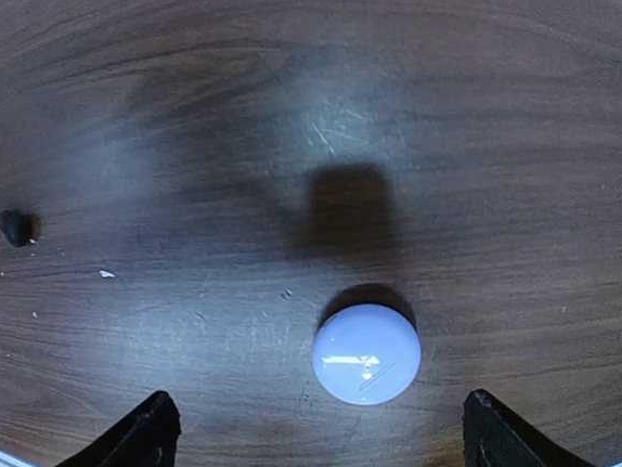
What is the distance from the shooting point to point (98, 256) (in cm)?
17.6

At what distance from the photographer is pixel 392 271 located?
164 mm

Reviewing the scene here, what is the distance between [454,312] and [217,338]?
0.386 feet

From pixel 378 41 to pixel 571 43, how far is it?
10.5cm

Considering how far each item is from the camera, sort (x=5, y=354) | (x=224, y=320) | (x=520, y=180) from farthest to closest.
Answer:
(x=5, y=354) > (x=224, y=320) > (x=520, y=180)

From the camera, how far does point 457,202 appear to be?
15.7cm

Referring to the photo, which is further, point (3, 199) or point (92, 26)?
point (3, 199)

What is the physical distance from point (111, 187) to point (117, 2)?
103 mm

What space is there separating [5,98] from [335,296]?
23.7cm

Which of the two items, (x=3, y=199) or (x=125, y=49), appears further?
(x=3, y=199)

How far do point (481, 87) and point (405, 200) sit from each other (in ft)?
0.21

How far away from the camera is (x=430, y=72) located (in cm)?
14.8

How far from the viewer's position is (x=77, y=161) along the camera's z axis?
169 millimetres

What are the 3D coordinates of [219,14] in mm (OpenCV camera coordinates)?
(-44, -105, 151)

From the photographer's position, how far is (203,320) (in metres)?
0.18

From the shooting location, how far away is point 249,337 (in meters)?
0.17

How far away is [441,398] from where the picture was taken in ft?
0.57

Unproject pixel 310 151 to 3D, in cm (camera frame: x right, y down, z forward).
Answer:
(0.0, -3.6, 15.9)

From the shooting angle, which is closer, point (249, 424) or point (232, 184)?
point (232, 184)

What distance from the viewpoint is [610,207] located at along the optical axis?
0.15 m

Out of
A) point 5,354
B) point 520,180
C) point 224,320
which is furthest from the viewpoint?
point 5,354

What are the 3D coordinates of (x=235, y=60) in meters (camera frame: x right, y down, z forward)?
(-0.035, -0.080, 0.155)
